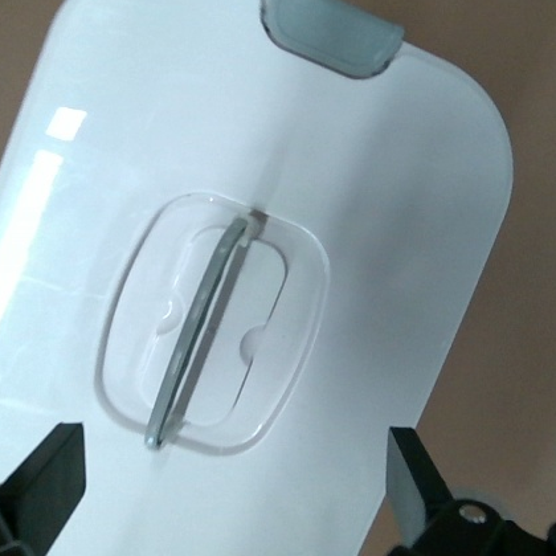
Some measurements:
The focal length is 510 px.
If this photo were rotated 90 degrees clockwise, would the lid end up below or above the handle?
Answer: below
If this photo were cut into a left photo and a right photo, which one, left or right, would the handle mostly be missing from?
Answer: right
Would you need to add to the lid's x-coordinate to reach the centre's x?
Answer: no
